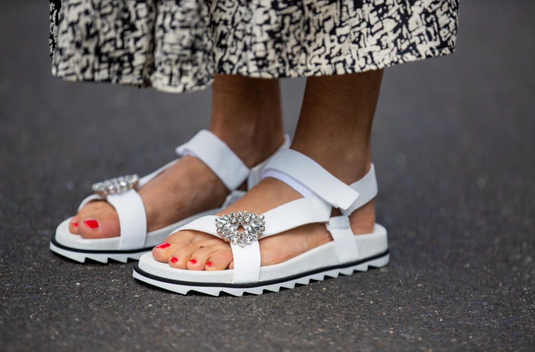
(1) Work out how long the ribbed sandal sole at <262, 285> is. [millimeters] Tell me briefly.
Solution: 239 mm end to end.
(2) Longest visible extent of the white sandal at <278, 223>? [millimeters] Tell me briefly.
Solution: 247 mm.
(3) Tell me the distance from the viewpoint to the white sandal at <278, 223>. [millimeters] Tell me briefly.
Solution: 809 mm or so.
(4) Could a parallel gripper set to 230 mm close around the white sandal at <278, 223>? Write 1 for yes and 0 for no.
Solution: 1
